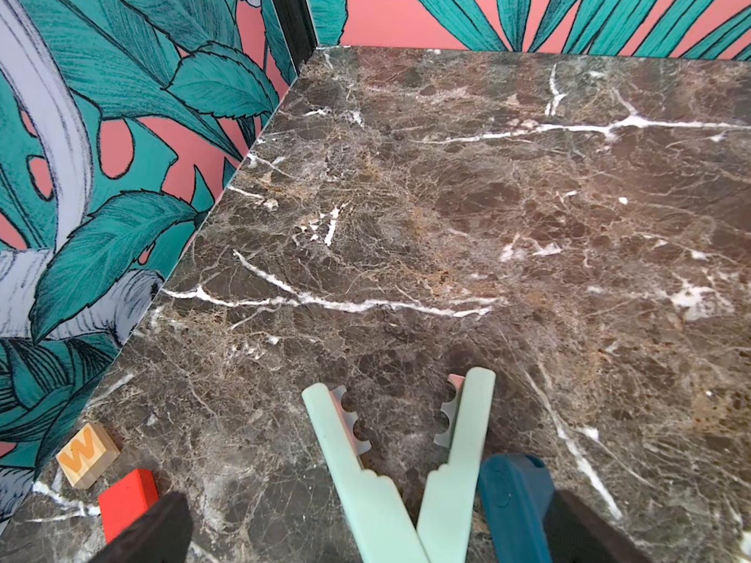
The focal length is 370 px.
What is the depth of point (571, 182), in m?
0.30
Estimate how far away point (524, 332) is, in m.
0.25
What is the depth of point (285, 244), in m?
0.33
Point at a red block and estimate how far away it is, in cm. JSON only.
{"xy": [128, 499], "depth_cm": 23.7}
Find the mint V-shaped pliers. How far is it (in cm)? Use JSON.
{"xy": [412, 558], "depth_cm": 18.4}
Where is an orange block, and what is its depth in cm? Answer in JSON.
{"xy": [87, 456], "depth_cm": 25.6}
